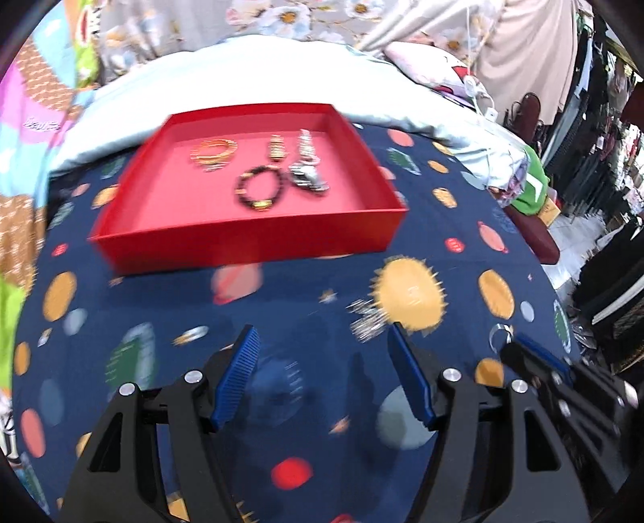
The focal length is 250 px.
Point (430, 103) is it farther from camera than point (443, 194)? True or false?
True.
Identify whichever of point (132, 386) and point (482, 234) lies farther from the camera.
point (482, 234)
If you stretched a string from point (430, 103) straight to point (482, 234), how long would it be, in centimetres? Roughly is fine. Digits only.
49
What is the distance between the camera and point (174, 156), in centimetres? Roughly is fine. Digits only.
27
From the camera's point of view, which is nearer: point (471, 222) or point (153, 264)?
point (153, 264)
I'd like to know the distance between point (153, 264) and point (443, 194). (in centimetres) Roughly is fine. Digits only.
34
